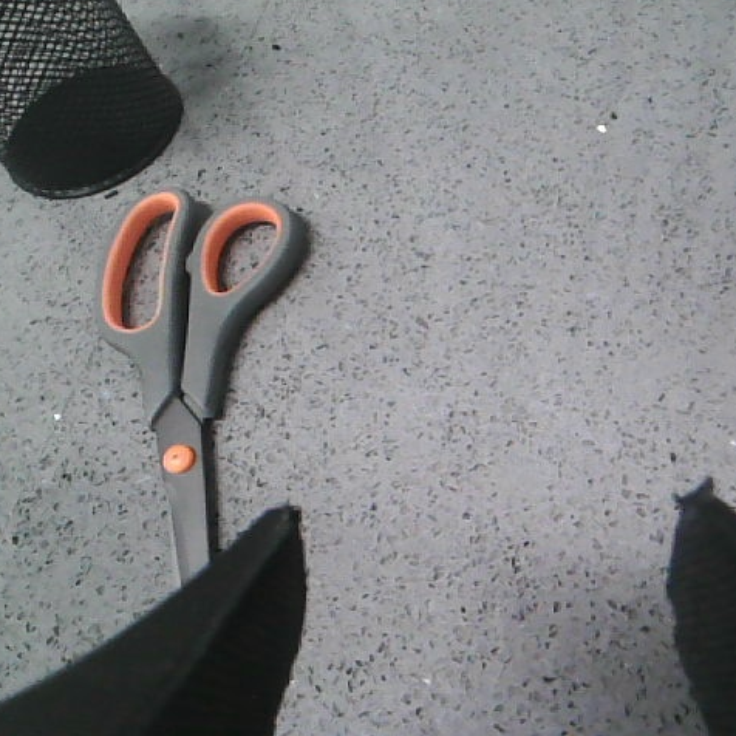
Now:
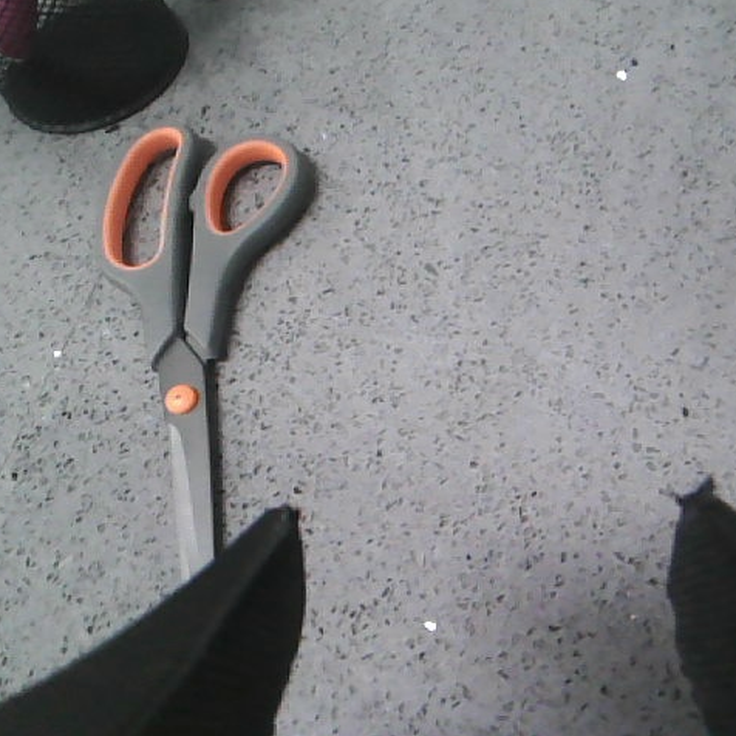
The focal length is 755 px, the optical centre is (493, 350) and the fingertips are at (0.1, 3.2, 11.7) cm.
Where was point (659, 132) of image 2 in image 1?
[639, 182]
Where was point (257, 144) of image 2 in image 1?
[251, 206]
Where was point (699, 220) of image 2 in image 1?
[681, 267]
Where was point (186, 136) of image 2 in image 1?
[182, 200]
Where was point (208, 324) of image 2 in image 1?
[205, 383]
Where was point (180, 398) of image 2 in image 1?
[177, 457]
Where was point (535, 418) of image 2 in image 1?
[526, 467]
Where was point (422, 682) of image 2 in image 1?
out of view
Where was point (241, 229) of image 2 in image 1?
[237, 289]
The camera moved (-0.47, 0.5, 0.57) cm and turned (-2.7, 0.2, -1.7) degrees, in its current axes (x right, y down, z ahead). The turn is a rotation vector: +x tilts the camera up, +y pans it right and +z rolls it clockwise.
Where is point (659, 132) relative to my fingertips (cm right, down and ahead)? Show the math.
Same point in image 1: (639, 182)
Lens distortion: small
Corrected for the turn = (639, 182) rotated by (2.7, -0.2, 1.7) degrees = (643, 149)
Parallax in y = 149 - 132 = 17 px
Pixels from centre = 149 - 350 = -201 px
Depth = (focal length · move down - pixels from centre · move ahead) / parallax = (755 · 0.5 - (-201) · 0.57) / 17 = (377.5 - (-114.57)) / 17 = 492.07 / 17 = 28.9 cm
Right of the camera = (x - centre x) · depth / focal length = (659 - 493) · 28.9 / 755 = 6.4 cm
Down from the camera = (y - centre y) · depth / focal length = (132 - 350) · 28.9 / 755 = -8.3 cm
Offset = (right, down, depth) - fingertips = (6.4, -8.3, 28.9) - (0.1, 3.2, 11.7) = (6.3, -11.5, 17.2) cm
Between the fingers? no
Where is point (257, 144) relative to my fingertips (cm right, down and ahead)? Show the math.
Same point in image 1: (251, 206)
Lens distortion: small
Corrected for the turn = (251, 206) rotated by (2.7, -0.2, 1.7) degrees = (251, 161)
Parallax in y = 161 - 144 = 17 px
Pixels from centre = 161 - 350 = -189 px
Depth = (focal length · move down - pixels from centre · move ahead) / parallax = (755 · 0.5 - (-189) · 0.57) / 17 = (377.5 - (-107.73)) / 17 = 485.23 / 17 = 28.5 cm
Right of the camera = (x - centre x) · depth / focal length = (257 - 493) · 28.5 / 755 = -8.9 cm
Down from the camera = (y - centre y) · depth / focal length = (144 - 350) · 28.5 / 755 = -7.8 cm
Offset = (right, down, depth) - fingertips = (-8.9, -7.8, 28.5) - (0.1, 3.2, 11.7) = (-9.0, -11.0, 16.8) cm
Between the fingers? no
